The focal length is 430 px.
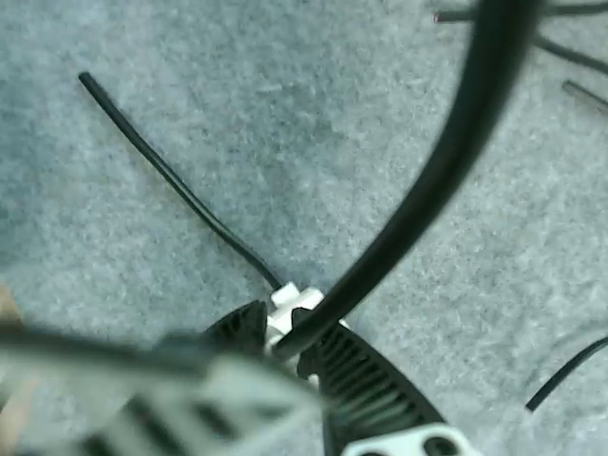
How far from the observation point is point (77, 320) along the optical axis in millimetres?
190

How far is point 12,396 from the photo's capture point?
18.7 cm

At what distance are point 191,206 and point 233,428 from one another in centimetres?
12.7

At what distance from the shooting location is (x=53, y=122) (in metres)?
0.19

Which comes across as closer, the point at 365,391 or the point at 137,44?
the point at 365,391

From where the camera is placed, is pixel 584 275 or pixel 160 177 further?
pixel 584 275

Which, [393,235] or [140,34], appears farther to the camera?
[140,34]

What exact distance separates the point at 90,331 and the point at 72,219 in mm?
50

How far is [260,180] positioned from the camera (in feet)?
0.66

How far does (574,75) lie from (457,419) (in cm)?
18.3

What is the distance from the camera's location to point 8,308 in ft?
0.61

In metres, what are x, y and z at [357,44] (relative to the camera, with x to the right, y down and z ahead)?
(0.021, -0.089, 0.207)

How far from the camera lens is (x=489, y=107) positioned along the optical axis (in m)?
0.05

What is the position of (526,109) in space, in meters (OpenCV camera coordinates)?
(0.107, -0.060, 0.216)

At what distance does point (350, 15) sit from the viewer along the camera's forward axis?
0.679 ft

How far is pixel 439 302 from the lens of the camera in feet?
0.69

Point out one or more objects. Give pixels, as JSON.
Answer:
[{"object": "small white two-prong plug", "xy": [290, 302]}]

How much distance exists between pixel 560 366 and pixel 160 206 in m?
0.21
